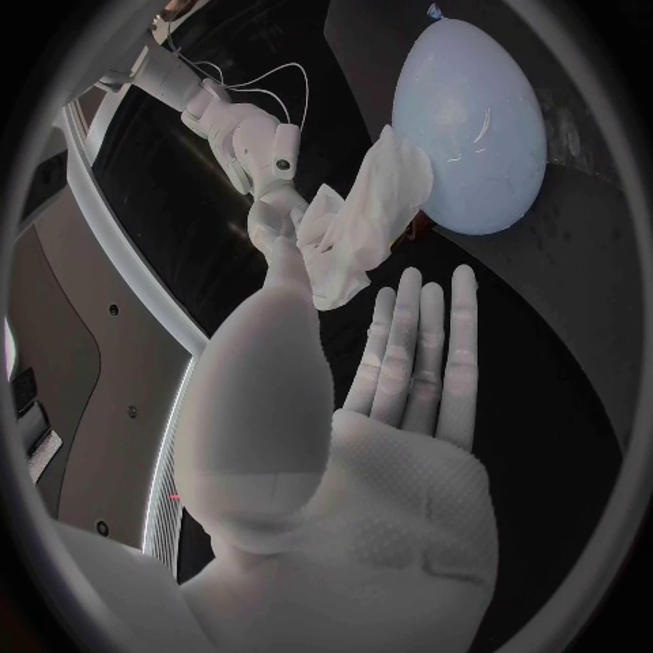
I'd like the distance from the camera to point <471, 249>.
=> 31.8 centimeters.
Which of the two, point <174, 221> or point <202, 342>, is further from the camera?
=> Point <202, 342>.
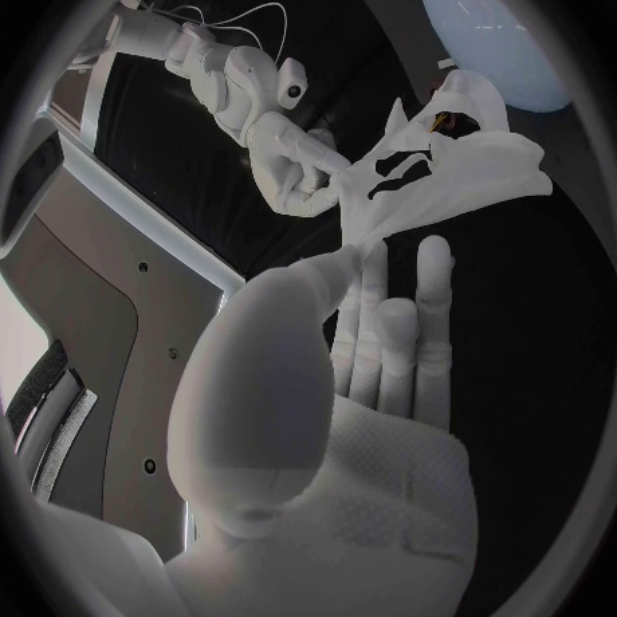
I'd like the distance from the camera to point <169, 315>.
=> 102.4 centimeters.
